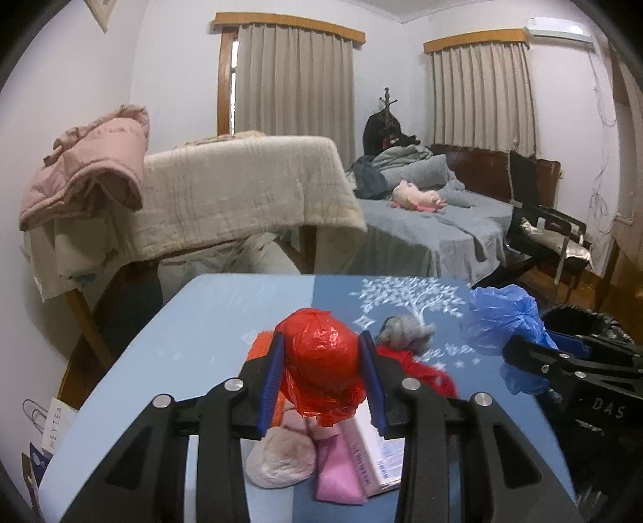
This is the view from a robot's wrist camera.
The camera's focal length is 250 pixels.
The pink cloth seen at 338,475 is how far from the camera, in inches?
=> Approx. 5.7 in.
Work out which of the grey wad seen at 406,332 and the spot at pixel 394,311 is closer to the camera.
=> The grey wad seen at 406,332.
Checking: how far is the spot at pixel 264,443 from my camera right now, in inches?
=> Approx. 6.0 in.
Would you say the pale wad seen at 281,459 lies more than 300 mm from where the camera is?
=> No.
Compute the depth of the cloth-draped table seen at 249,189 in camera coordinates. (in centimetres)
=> Approx. 61.8 cm.
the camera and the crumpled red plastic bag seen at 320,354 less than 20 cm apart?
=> Yes.
